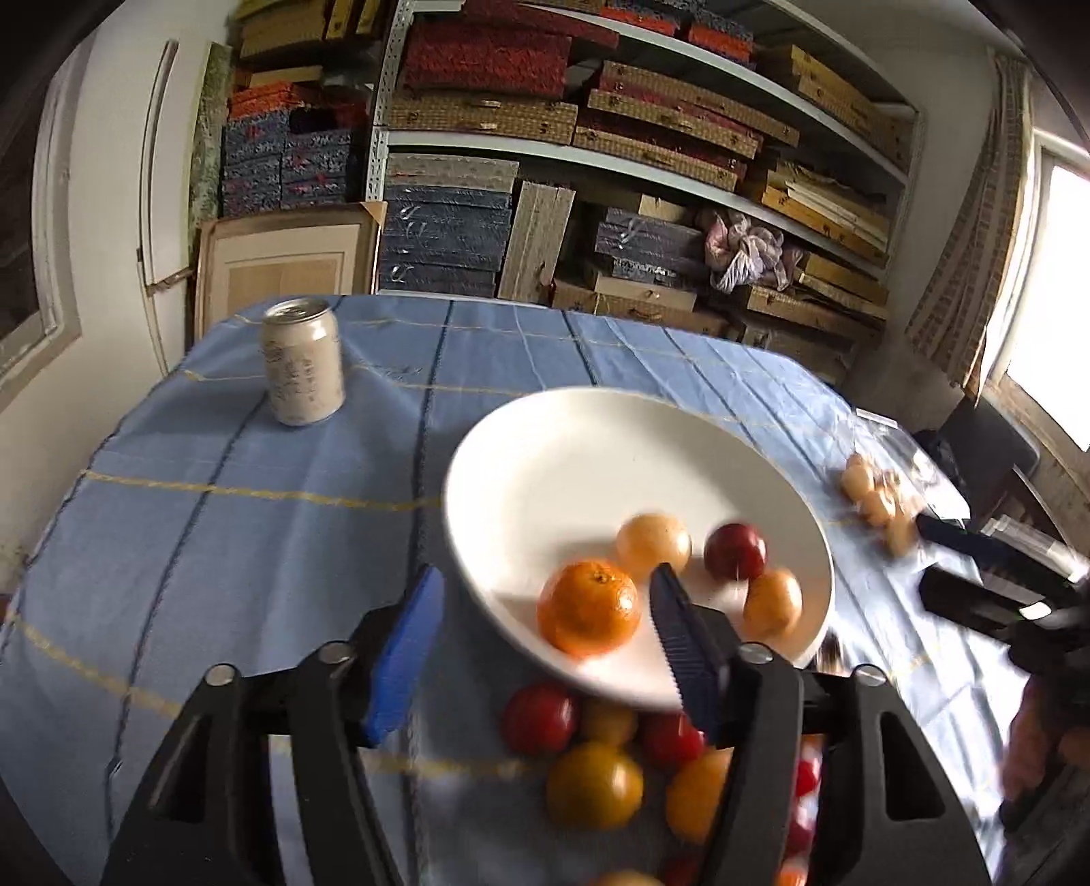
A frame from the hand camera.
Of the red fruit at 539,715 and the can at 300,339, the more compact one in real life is the red fruit.
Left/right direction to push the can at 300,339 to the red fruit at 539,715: right.
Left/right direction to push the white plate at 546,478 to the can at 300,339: left.
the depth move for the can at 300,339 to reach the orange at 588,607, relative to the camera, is closer
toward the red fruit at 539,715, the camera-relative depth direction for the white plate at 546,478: closer
